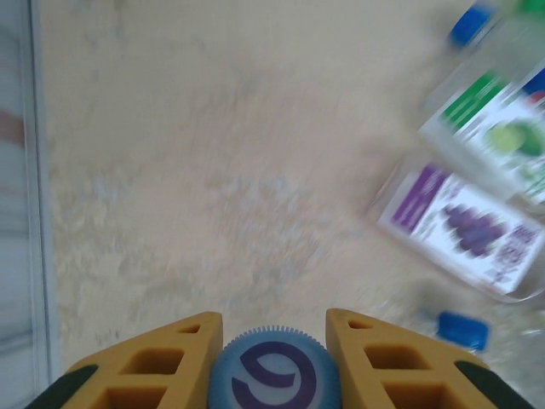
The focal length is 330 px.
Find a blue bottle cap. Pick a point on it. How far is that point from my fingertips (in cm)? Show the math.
Where the fingertips would meet: at (271, 323), depth ~ 9.4 cm
Blue bottle cap: at (479, 14), depth ~ 26.0 cm
Ahead = object depth - fingertip depth = 26.0 - 9.4 = 16.6 cm
Right of the fingertips ~ 16.6 cm
Down from the fingertips ~ -18.2 cm
Straight-line distance = sqrt(ahead**2 + right**2 + down**2) = sqrt(16.6**2 + 16.6**2 + (-18.2)**2) = 29.7 cm
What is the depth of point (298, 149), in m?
0.297
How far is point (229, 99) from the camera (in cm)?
31.1
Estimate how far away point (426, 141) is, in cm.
28.6
